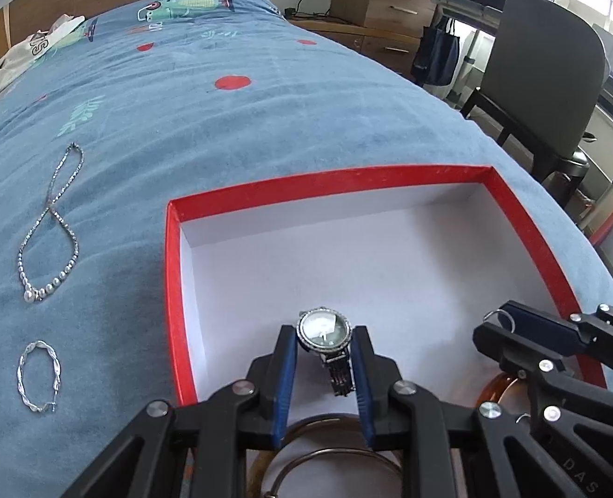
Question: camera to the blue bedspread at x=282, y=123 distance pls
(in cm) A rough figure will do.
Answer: 23 centimeters

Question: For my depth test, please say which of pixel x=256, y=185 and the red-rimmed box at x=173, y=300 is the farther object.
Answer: Pixel x=256, y=185

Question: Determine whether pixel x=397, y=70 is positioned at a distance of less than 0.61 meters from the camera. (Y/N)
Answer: N

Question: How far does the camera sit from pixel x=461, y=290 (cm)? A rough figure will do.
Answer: 15 centimeters

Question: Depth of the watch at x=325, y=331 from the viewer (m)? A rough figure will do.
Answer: 0.12 meters

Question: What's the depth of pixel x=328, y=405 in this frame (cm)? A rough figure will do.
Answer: 11 centimeters

